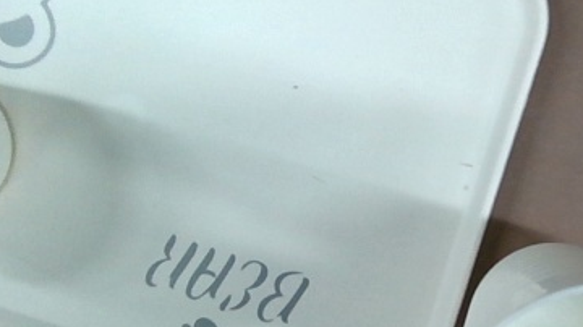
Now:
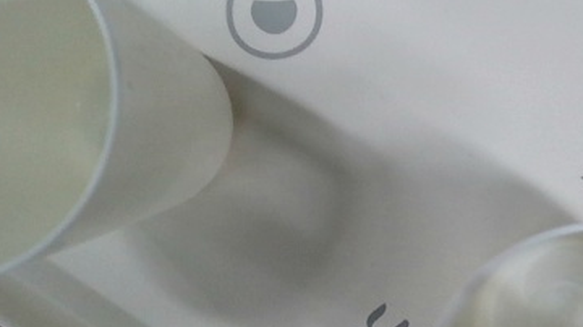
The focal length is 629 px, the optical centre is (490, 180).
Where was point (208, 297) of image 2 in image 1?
[38, 269]
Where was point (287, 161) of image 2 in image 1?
[64, 144]
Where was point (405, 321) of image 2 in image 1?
[194, 243]
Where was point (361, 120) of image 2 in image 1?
[111, 94]
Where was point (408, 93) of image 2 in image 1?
[140, 61]
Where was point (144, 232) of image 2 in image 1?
out of view
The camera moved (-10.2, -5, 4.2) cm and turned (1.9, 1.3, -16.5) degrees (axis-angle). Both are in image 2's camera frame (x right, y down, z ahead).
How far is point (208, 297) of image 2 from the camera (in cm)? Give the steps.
Match in image 1: (38, 269)
Lens distortion: too large to triangulate
Estimated depth: about 21.1 cm
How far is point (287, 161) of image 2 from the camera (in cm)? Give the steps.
Match in image 1: (64, 144)
Lens distortion: small
Without the rotation = (64, 144) rotated by (-1.9, -1.3, 16.5) degrees = (70, 41)
Disparity in x = 70 - 287 = -217 px
Pixels from centre = 70 - 490 = -420 px
Depth = (focal length * move right - pixels from centre * move ahead) / disparity = (629 * (-10.2) - (-420) * 4.2) / (-217) = (-6415.8 - (-1764)) / (-217) = -4651.8 / (-217) = 21.4 cm
